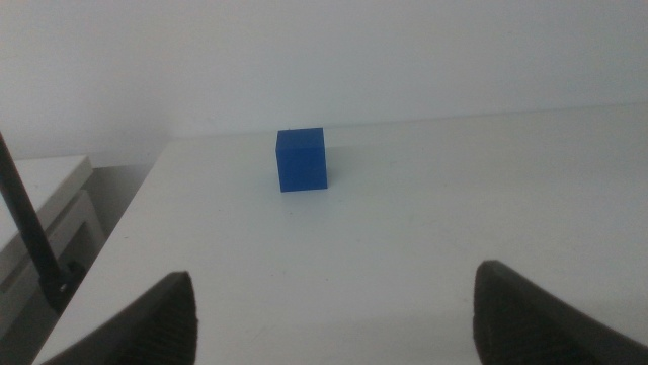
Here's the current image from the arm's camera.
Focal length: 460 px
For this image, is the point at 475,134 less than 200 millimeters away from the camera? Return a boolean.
False

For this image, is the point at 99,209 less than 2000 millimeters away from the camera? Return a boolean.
True

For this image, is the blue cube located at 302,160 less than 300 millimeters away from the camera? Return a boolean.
False

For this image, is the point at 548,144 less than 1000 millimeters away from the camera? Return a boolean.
True

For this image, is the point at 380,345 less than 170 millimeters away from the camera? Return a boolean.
False

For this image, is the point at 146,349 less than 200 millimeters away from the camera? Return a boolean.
True

